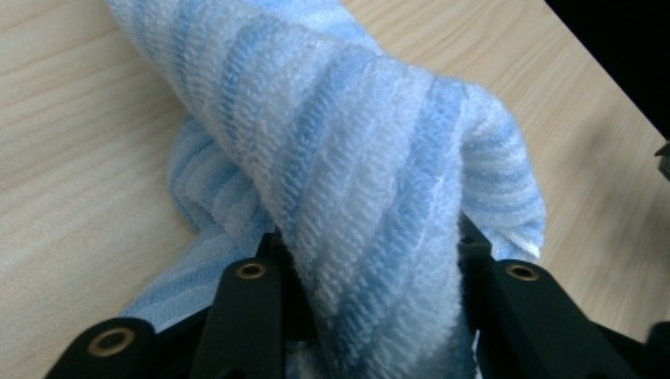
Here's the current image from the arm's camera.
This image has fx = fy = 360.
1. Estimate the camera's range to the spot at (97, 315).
4.5 in
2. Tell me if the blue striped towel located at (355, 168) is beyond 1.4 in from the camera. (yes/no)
yes
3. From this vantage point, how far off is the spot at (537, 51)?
10.6 in
